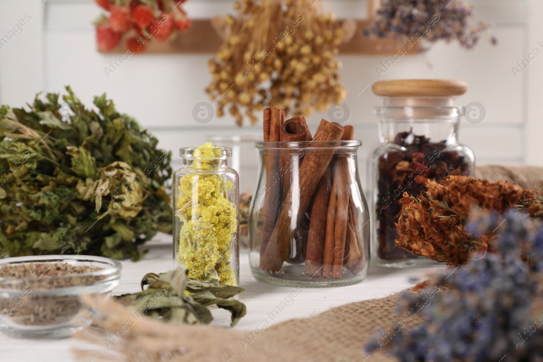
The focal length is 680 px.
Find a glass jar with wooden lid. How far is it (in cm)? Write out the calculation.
Position in the image: (413, 154)
Endpoints: (384, 265), (433, 79)
Size in pixels = √((433 − 384)² + (265 − 79)²) = 192 px
Physical size ≈ 12.8 cm
Depth = focal length × physical size / size in pixels = 680 × 12.8 / 192 = 45.3 cm
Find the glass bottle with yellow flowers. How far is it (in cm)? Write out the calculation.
Position in the image: (207, 215)
Endpoints: (202, 145), (211, 278)
Size in pixels = √((211 − 202)² + (278 − 145)²) = 133 px
Physical size ≈ 7.6 cm
Depth = focal length × physical size / size in pixels = 680 × 7.6 / 133 = 38.9 cm
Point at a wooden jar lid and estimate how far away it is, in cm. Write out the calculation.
Position in the image: (419, 88)
Endpoints: (372, 88), (466, 87)
Size in pixels = √((466 − 372)² + (88 − 87)²) = 94 px
Physical size ≈ 6.3 cm
Depth = focal length × physical size / size in pixels = 680 × 6.3 / 94 = 45.6 cm
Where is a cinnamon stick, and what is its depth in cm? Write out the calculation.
Position in the image: (340, 211)
Endpoints: (335, 277), (347, 125)
Size in pixels = √((347 − 335)² + (277 − 125)²) = 152 px
Physical size ≈ 9.3 cm
Depth = focal length × physical size / size in pixels = 680 × 9.3 / 152 = 41.6 cm
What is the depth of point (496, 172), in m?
0.538
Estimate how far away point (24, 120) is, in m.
0.473
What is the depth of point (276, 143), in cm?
41.4
